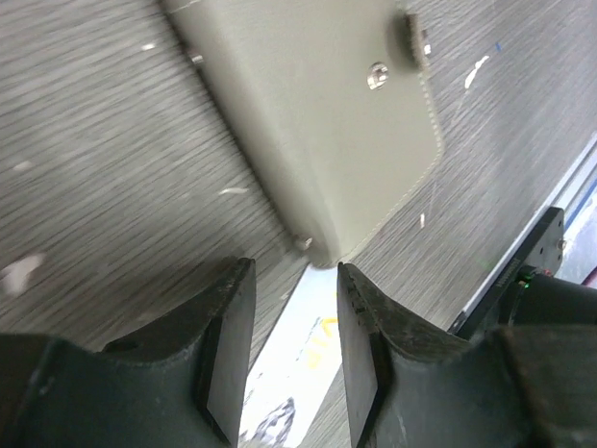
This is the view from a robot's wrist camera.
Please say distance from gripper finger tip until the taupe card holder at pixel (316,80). The taupe card holder is 7 cm away.
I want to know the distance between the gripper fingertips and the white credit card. My estimate: 6 cm.
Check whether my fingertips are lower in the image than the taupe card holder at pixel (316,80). Yes.
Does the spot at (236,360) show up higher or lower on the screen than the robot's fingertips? The spot at (236,360) is lower in the image.
